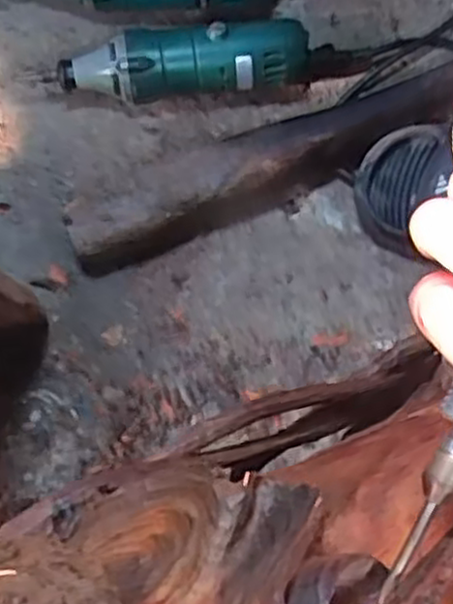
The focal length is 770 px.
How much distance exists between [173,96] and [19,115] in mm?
129

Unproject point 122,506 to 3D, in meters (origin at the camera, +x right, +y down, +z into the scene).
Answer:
(-0.035, 0.069, 0.262)

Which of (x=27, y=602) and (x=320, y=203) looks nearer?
(x=27, y=602)

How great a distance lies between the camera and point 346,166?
0.616 meters

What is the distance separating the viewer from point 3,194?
0.621m

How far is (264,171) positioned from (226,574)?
1.343ft

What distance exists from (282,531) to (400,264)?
1.423 feet

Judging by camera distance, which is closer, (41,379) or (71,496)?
(71,496)

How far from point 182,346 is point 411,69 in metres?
0.302

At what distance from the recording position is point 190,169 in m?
0.573

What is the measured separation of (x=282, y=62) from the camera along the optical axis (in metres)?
0.598

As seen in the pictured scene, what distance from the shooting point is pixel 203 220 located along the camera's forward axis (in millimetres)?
589

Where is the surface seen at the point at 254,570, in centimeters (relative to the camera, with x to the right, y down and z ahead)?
(0.7, 7.0, 20.3)

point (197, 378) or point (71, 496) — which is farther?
point (197, 378)

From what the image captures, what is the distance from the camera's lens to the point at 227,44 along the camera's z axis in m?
0.590

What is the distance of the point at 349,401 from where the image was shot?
39.2cm

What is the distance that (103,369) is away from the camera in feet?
1.948

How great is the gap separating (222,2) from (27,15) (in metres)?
0.164

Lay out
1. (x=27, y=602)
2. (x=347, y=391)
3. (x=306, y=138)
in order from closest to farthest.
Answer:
(x=27, y=602) < (x=347, y=391) < (x=306, y=138)

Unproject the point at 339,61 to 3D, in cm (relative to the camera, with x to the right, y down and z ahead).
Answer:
(9.4, -20.0, 63.2)

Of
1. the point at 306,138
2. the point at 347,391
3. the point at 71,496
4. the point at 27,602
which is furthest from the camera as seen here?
the point at 306,138

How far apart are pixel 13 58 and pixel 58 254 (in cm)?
17.3

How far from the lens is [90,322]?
1.976 ft
